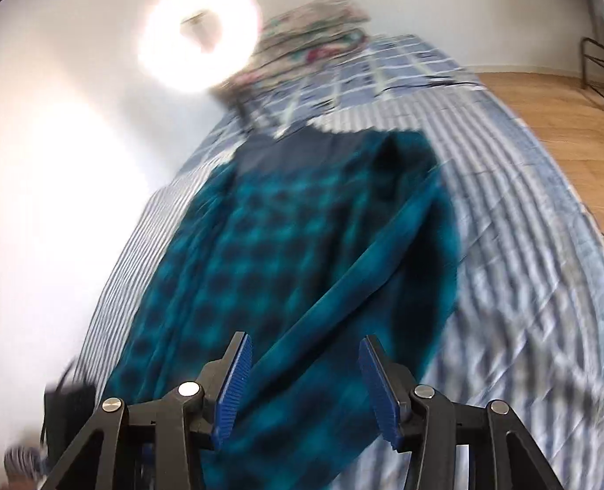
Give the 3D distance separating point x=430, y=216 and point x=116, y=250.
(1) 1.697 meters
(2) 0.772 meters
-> 2
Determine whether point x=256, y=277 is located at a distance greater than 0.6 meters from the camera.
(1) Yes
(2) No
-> 2
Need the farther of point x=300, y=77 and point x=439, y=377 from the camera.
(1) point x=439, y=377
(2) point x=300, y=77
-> 2
